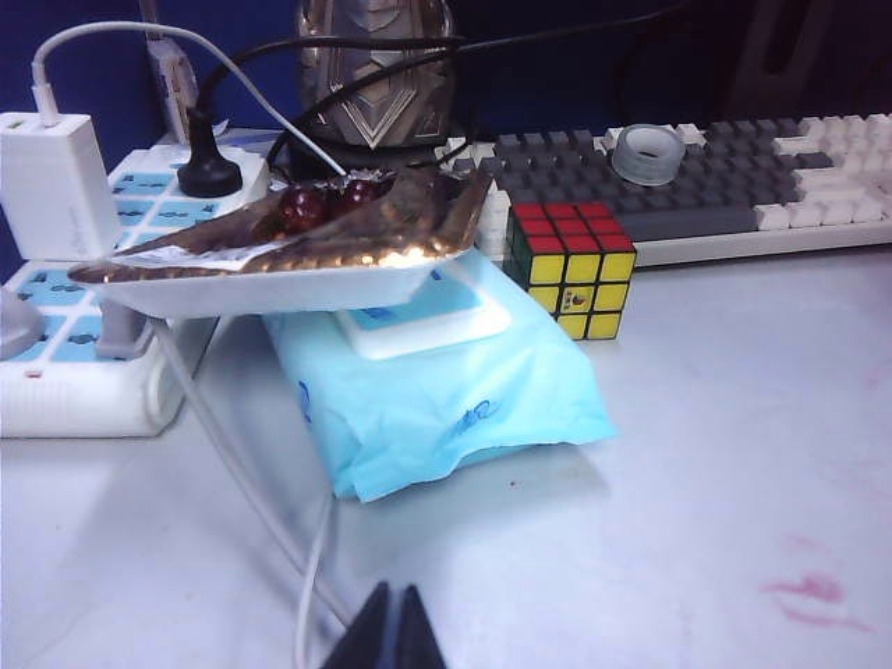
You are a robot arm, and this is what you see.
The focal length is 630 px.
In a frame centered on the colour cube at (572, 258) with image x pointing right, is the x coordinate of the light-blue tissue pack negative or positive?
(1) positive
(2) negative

(2)

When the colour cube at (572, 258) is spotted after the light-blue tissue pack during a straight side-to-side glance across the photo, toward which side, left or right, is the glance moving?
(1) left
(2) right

(2)

